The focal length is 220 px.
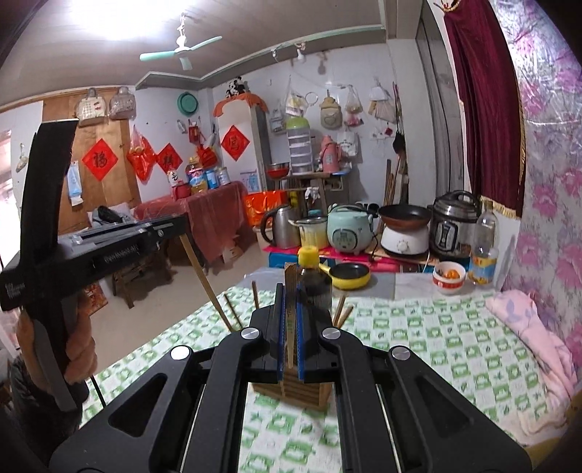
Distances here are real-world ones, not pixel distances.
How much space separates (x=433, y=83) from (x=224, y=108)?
7.758ft

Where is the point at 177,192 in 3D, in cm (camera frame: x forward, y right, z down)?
(165.5, -94.1, -33.0)

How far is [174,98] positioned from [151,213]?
171.6cm

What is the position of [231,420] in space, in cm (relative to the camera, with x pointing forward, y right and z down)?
(4.1, -1.5, 4.8)

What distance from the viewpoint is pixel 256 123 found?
2.375 meters

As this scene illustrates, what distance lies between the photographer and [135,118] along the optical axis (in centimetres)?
186.8

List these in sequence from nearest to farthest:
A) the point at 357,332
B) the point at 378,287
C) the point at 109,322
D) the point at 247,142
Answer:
the point at 357,332 < the point at 378,287 < the point at 109,322 < the point at 247,142

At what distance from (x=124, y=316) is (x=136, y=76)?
96.84 inches

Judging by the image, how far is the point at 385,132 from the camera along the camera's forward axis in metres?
2.063

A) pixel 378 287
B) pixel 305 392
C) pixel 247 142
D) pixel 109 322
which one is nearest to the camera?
pixel 305 392

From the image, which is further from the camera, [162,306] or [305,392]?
[162,306]

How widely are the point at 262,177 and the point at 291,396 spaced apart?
8.009 ft

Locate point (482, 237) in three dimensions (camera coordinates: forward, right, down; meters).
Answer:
(0.548, 0.637, 0.017)

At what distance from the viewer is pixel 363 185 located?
2.397 metres

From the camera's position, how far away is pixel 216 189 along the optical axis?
6.399 feet

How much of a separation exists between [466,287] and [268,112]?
106.66 inches

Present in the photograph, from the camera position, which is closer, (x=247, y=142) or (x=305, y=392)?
(x=305, y=392)

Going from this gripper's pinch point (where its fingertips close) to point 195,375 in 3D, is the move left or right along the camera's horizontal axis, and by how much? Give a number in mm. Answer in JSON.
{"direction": "left", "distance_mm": 34}

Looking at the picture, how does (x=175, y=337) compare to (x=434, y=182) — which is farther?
(x=434, y=182)

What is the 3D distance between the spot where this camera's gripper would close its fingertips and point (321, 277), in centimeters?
23.1

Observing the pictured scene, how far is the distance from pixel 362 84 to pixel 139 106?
2.566 m

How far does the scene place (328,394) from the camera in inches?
12.67

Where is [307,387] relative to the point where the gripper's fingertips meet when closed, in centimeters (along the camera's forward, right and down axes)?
(16.4, 2.4, 20.9)

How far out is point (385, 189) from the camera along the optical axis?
7.511ft

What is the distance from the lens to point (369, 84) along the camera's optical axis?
1.920 metres

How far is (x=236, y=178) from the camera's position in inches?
103.46

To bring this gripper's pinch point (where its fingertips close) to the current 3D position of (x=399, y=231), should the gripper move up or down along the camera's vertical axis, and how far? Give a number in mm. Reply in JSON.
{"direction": "up", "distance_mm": 41}
